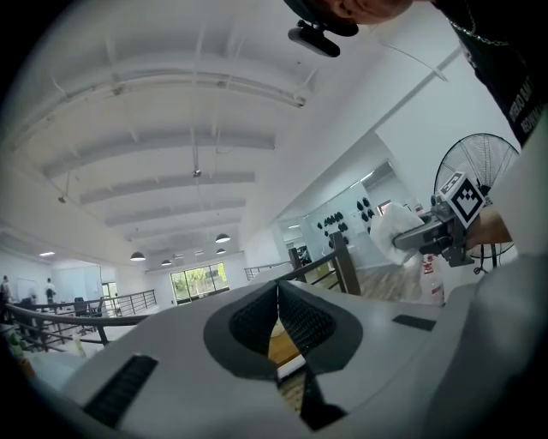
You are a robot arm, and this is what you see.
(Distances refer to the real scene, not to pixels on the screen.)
Measured point to point, point (302, 175) and point (229, 285) are 7.2 m apart.
Point (250, 105) appears at a camera distance of 1.8 m.
From the viewpoint of this photo, point (237, 169) is 3.4 m away.
As far as I can tell, point (335, 141) is 1.5 m from the camera.
Point (335, 141) lies at a distance from point (159, 255) of about 8.8 m.
In camera coordinates, point (159, 255) has a depth of 5.6 m.
Point (302, 175) is at a depth of 2.2 m.
The camera is separated from point (348, 163) by 1.9 m.
